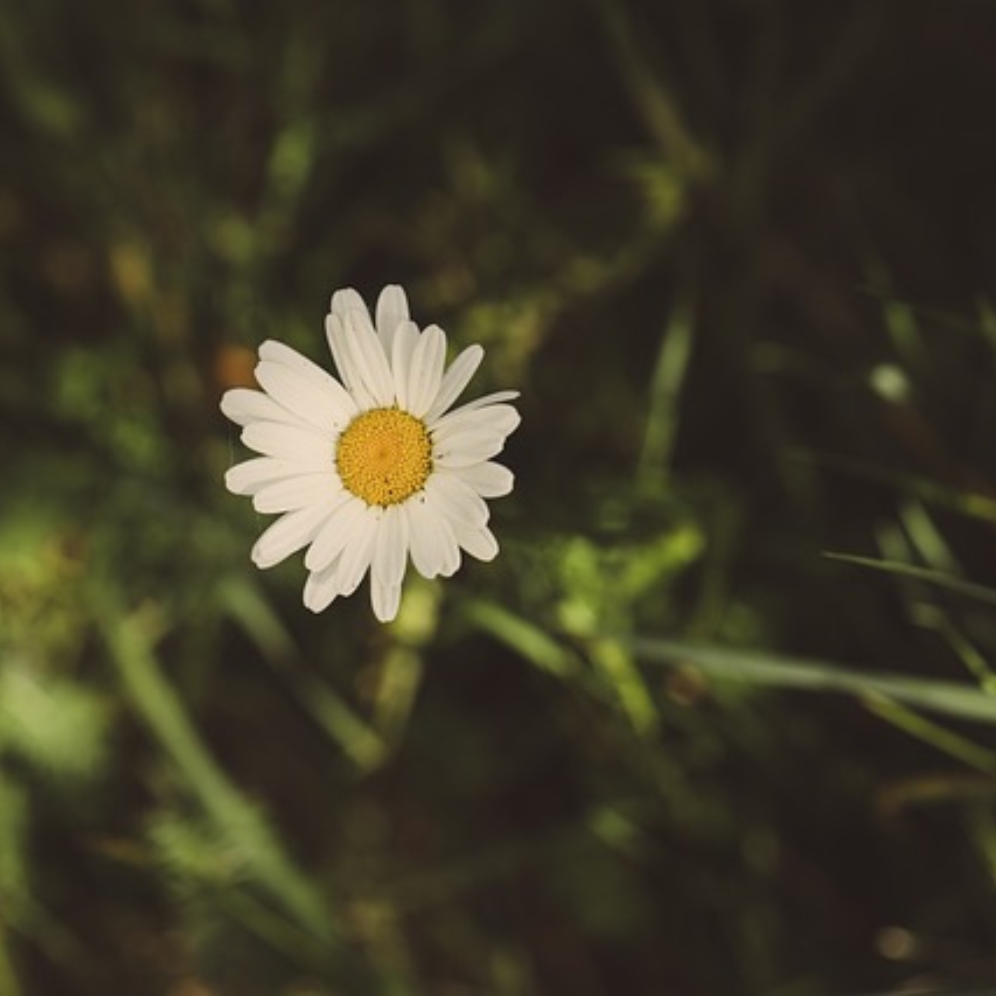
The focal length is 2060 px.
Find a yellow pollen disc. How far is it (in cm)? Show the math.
Position in the image: (386, 456)
Edges: (346, 486), (423, 425)
Size in pixels = √((423 − 346)² + (486 − 425)²) = 98 px
Actual size ≈ 1.3 cm
Depth = focal length × actual size / size in pixels = 2060 × 1.3 / 98 = 27.3 cm
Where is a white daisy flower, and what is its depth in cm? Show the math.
Position in the image: (372, 453)
Edges: (353, 290), (383, 621)
Size in pixels = √((383 − 353)² + (621 − 290)²) = 332 px
Actual size ≈ 4.5 cm
Depth = focal length × actual size / size in pixels = 2060 × 4.5 / 332 = 27.9 cm
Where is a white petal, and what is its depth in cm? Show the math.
Position in the image: (388, 565)
Edges: (383, 621), (395, 509)
Size in pixels = √((395 − 383)² + (621 − 509)²) = 113 px
Actual size ≈ 1.5 cm
Depth = focal length × actual size / size in pixels = 2060 × 1.5 / 113 = 27.3 cm
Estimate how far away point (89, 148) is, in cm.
41.4
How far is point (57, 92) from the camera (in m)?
0.414
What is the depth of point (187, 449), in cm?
41.2
